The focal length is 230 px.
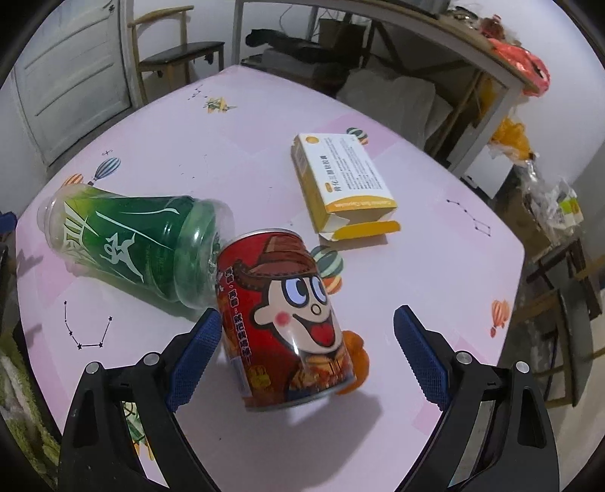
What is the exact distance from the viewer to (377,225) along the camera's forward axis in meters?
0.188

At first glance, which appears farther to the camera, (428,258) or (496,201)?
(496,201)

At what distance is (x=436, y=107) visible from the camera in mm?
877

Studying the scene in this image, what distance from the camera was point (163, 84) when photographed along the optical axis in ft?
2.967

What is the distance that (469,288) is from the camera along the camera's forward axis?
0.206m

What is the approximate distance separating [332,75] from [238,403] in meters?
1.158

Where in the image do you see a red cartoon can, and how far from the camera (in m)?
(287,317), 0.100 m

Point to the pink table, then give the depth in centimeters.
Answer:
[264,113], 30.2 centimeters

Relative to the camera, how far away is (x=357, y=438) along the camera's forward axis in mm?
126

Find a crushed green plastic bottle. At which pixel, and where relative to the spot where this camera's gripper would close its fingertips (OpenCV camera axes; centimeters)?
(128, 242), offset (-10.7, -4.1, -2.4)

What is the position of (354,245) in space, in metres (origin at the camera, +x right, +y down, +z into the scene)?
(0.041, -0.004, 0.208)

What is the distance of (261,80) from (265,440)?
550mm

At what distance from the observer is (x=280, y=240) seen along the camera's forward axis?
12.4 centimetres

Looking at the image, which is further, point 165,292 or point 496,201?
point 496,201

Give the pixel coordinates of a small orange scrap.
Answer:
(355, 355)

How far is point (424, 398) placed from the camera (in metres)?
0.147

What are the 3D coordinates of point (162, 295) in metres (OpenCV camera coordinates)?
(-0.090, 0.028, 0.119)

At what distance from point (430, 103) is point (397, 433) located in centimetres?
125.3

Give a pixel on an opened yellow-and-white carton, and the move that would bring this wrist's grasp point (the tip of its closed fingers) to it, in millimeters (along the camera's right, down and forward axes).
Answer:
[343,174], offset (31, -107, 79)

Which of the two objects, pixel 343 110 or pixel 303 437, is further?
pixel 343 110

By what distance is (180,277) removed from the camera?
11.0cm

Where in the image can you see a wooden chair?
(182,49)

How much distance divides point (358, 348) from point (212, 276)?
102 mm
